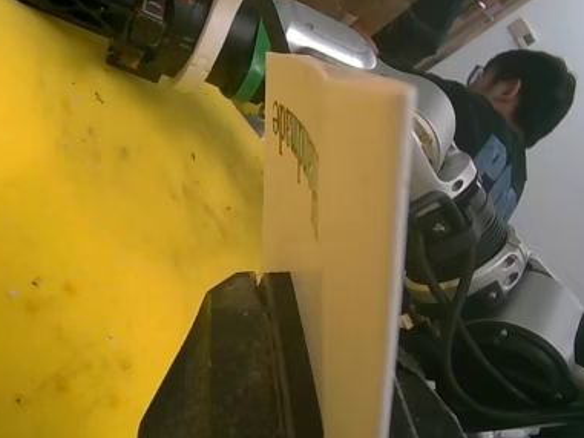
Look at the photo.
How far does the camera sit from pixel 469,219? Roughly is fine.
Approximately 28 cm.
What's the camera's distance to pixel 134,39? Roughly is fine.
Close to 22 cm.
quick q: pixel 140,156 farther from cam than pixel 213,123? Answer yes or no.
No
